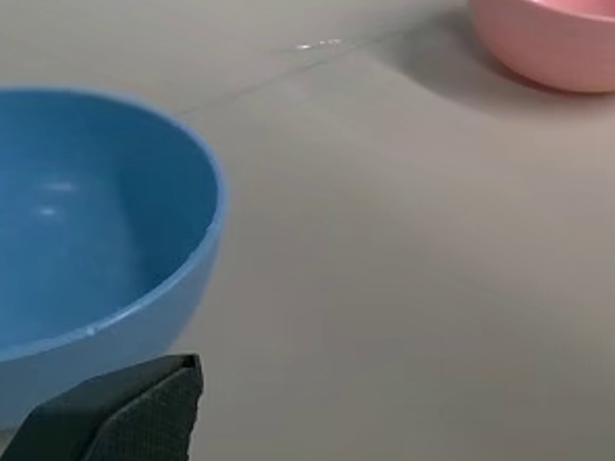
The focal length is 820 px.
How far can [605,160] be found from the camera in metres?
0.364

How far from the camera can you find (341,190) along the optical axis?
0.341 metres

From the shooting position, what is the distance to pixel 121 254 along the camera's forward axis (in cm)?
28.8

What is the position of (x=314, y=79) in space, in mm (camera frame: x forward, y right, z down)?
(413, 4, -73)

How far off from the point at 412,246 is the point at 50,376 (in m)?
0.149

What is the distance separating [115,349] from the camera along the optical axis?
8.46 inches

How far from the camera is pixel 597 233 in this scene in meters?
0.322

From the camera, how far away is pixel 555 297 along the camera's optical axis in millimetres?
290

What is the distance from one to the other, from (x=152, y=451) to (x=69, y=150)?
226mm

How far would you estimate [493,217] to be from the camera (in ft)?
1.078

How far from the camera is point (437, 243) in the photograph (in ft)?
1.029

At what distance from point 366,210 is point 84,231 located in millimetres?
107

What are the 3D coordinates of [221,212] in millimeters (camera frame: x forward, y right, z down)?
(242, -24, -5)

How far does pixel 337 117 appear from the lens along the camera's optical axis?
387mm

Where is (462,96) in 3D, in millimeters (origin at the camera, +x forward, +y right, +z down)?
(406, 76, -66)

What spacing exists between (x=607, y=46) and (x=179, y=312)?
25.1 centimetres
